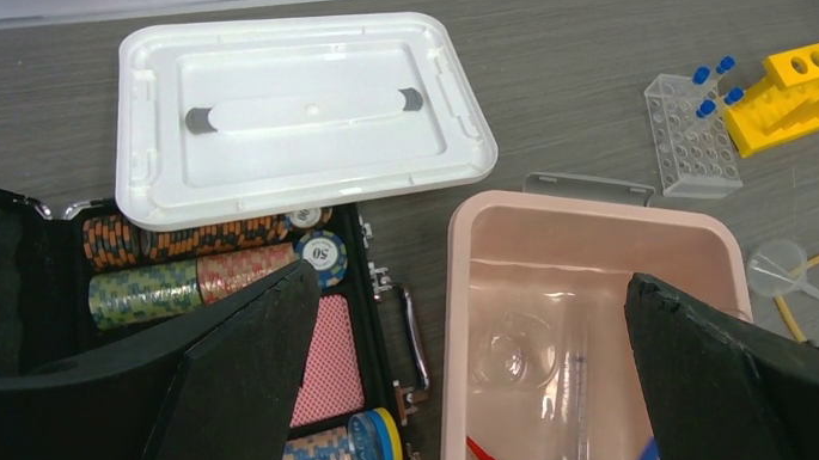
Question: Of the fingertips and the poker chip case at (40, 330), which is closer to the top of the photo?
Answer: the fingertips

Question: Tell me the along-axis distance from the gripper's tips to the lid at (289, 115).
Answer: ~28.0cm

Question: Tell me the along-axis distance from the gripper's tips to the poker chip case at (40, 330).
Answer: ~7.9cm

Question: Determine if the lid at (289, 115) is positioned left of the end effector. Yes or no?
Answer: yes

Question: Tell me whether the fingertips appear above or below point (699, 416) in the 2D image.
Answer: above

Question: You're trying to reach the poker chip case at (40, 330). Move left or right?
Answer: left

